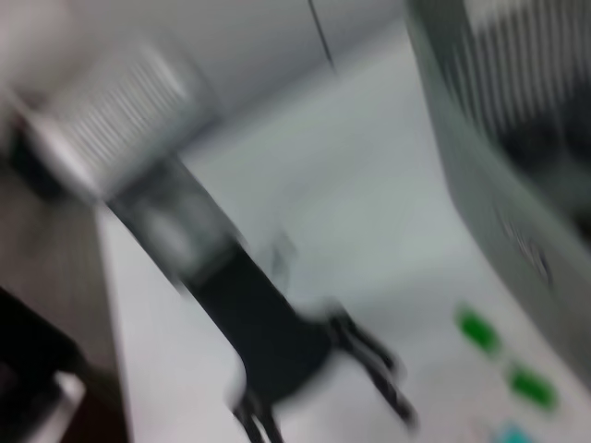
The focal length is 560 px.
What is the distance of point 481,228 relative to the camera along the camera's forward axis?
425 millimetres

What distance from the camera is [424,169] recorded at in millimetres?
578

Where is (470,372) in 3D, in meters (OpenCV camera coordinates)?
(0.132, 0.115, 0.438)

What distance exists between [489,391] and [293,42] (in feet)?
1.673

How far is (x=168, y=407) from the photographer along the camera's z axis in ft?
1.686

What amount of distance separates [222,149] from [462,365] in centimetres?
41.7

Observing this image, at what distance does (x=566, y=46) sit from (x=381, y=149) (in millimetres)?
200

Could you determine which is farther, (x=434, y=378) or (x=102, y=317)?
(x=102, y=317)

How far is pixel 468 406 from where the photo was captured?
16.67 inches

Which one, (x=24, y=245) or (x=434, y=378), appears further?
(x=24, y=245)

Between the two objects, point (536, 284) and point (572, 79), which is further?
point (572, 79)

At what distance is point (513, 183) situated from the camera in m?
0.331

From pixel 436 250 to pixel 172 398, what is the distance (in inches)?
10.96

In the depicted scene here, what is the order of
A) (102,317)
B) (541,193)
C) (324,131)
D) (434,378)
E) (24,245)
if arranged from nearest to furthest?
(434,378)
(541,193)
(324,131)
(102,317)
(24,245)

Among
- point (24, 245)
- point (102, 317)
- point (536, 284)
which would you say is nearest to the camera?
point (536, 284)

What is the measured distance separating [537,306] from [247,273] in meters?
0.201

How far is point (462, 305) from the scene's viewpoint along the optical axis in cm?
47.3

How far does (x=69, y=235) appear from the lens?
1.974 m

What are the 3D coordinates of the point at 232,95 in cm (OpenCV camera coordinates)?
(-9.5, -17.9, 77.4)

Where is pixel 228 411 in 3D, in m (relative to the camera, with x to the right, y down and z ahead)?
(-0.063, 0.163, 0.492)

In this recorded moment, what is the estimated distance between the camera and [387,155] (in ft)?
1.997

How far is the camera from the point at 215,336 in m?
0.545

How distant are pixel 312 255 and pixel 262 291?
0.239 meters
